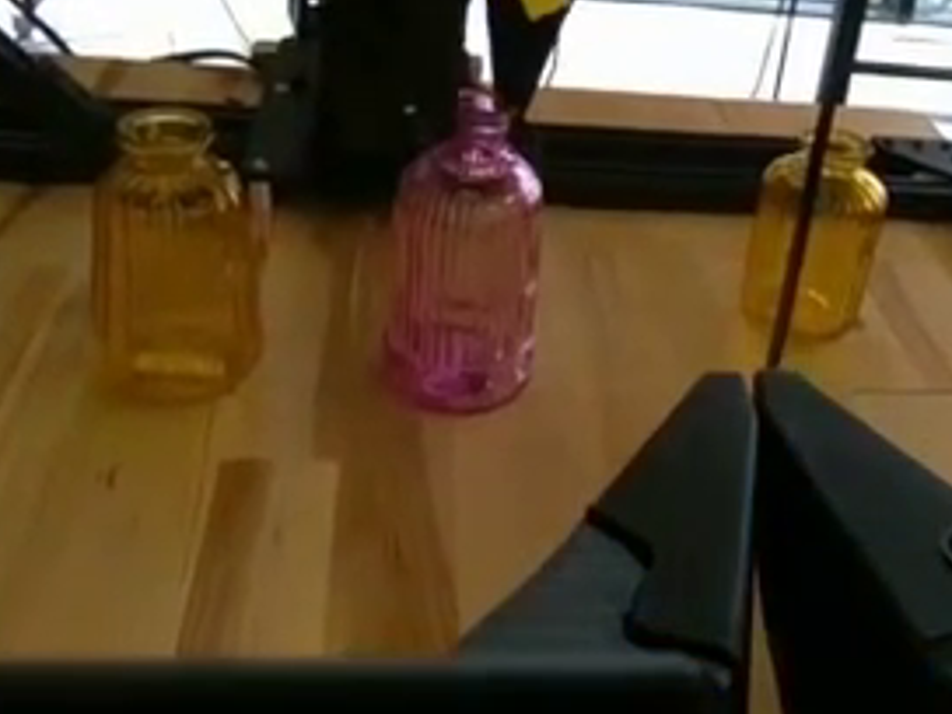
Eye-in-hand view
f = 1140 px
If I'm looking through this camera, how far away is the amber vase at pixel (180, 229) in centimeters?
Approximately 43.4 cm

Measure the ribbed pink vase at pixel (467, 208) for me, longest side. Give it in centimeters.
Approximately 13.4 cm

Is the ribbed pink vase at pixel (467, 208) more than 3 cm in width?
Yes

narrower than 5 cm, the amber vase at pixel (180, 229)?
No

